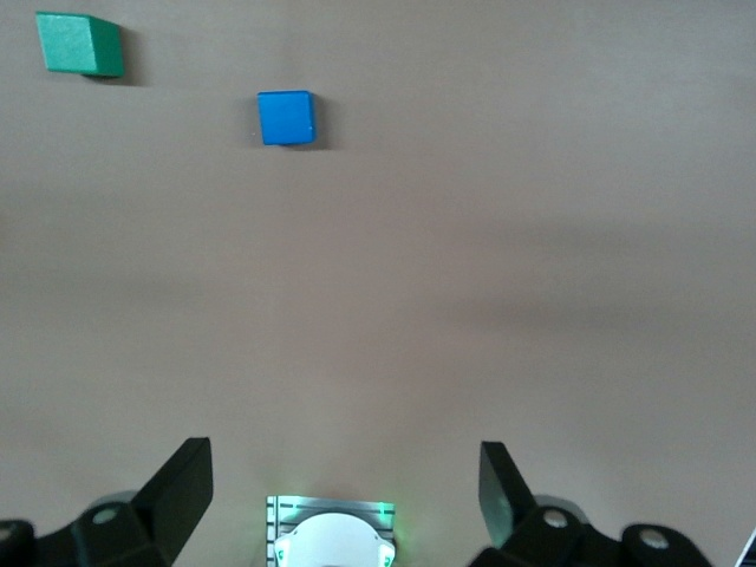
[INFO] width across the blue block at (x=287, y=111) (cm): 5
